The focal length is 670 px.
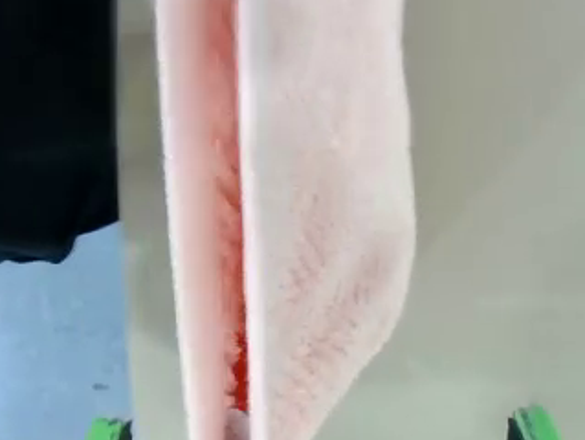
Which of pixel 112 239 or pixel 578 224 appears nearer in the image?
pixel 578 224

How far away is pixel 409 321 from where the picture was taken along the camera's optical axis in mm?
524

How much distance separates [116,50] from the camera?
1.934 ft

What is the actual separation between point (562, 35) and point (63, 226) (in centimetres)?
46.4

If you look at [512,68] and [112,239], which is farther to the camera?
[112,239]

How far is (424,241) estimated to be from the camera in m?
0.513

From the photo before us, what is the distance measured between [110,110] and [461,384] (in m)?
0.398

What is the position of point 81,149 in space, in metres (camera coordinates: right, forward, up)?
(-0.193, 0.587, 0.065)

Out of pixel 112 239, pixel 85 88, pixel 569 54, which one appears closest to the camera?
pixel 569 54

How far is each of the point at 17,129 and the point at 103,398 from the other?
138.8cm

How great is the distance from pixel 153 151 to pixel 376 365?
10.63 inches

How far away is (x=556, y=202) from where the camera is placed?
1.558 ft

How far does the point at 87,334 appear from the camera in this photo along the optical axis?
5.700ft

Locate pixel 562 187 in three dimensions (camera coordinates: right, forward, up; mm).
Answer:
(202, 472, 25)

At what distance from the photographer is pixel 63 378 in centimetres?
178.9

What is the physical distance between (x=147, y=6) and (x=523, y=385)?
1.501ft

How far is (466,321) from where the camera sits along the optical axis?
1.671 ft

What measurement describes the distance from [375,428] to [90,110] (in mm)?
378

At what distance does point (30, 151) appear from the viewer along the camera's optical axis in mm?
534

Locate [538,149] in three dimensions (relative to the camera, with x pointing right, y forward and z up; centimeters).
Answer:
(18.4, 47.5, 5.4)

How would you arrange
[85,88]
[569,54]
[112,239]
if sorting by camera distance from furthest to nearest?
[112,239], [85,88], [569,54]

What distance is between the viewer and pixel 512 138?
1.577ft

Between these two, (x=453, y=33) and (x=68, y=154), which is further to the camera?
(x=68, y=154)
